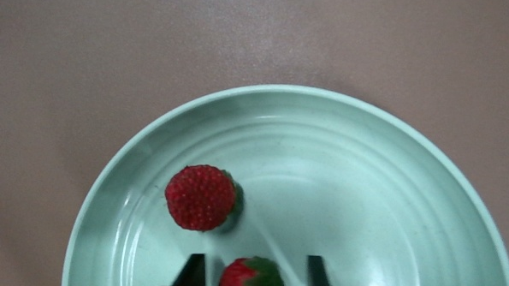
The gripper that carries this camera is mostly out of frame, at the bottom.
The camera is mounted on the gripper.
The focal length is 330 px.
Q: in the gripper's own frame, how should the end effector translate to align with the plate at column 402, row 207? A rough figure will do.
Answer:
Right 69 mm, up 41 mm.
